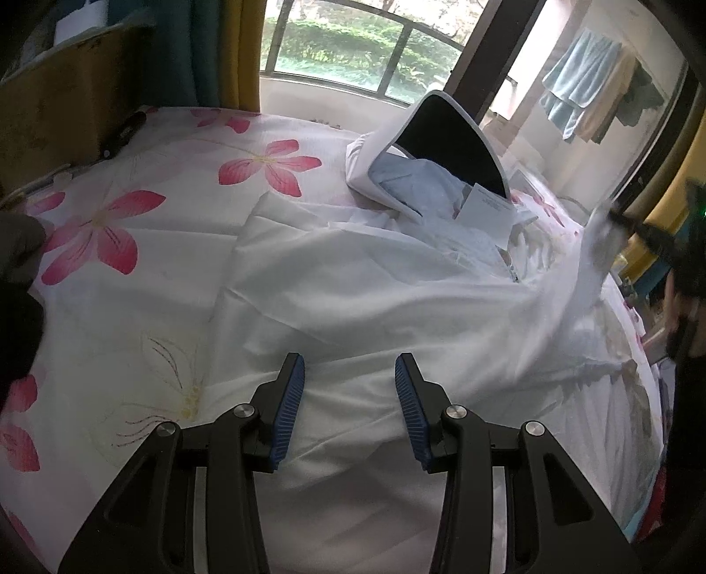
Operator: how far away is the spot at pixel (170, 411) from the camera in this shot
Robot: 93 mm
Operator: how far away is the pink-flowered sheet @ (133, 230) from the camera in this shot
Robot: 137 mm
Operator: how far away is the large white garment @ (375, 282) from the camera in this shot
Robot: 161 mm
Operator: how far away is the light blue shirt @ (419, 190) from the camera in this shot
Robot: 233 mm
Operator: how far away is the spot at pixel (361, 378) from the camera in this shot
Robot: 126 mm
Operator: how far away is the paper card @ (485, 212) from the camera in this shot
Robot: 269 mm
